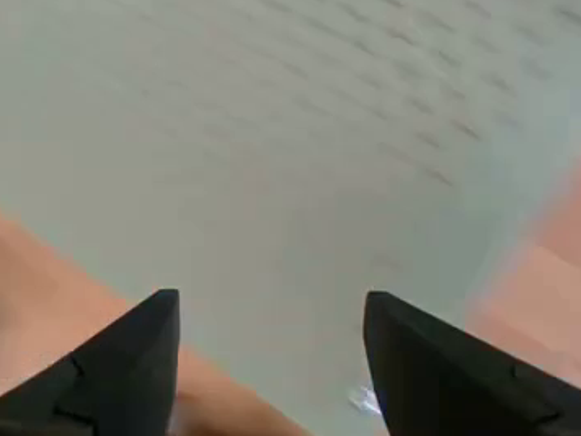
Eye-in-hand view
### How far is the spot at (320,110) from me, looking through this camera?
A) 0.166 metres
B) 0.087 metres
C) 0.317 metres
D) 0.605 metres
C) 0.317 metres

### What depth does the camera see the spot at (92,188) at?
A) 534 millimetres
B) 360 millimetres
B) 360 millimetres

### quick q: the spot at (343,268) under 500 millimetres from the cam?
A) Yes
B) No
A) Yes

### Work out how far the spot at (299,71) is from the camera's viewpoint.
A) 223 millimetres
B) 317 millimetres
B) 317 millimetres

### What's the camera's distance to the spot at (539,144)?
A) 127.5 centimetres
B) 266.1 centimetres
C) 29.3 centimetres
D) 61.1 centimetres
C) 29.3 centimetres

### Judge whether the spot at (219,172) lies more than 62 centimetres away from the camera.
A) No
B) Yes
A) No

